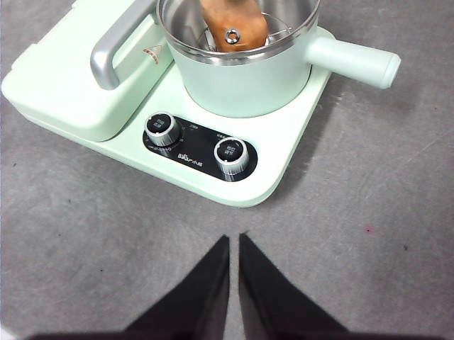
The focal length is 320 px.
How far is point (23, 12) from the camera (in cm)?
61.1
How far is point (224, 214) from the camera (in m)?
0.362
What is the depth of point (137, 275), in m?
0.343
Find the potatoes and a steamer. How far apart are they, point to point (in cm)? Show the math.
Potatoes: pixel (230, 21), depth ≈ 30.9 cm
Steamer: pixel (248, 81), depth ≈ 30.2 cm
Gap across the image ≈ 6.1 cm
Depth gap = 30.9 - 30.2 = 0.7 cm
Total distance = √(gap across the image² + depth gap²) = √(6.1² + 0.7²) = 6.1 cm
